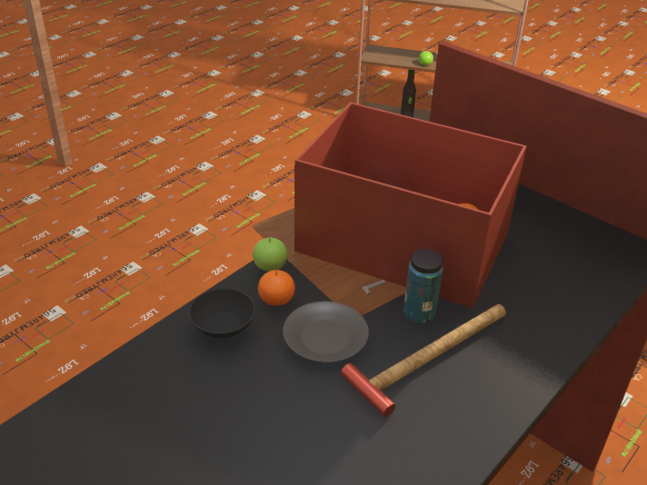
**Give the depth of the surface at [616, 104] relative to the camera. I need it in centimetres.**
157 centimeters.

**What's the camera depth reading for the jar at [423, 285] (centimetres)?**
137 centimeters.

**Tell me the distance between the camera and the surface at [393, 369]. I need it in centimetres.**
131 centimeters.

**For this image, determine the depth of the hammer at [414, 361]. I need it in centimetres.**
133 centimeters.

**What is the distance between the camera and the surface at [466, 143] (centimetres)?**
157 centimeters.

**Please report how much more distance separates the camera from the surface at [261, 213] than from the surface at [389, 380]. I need it in centimetres.**
168 centimeters.

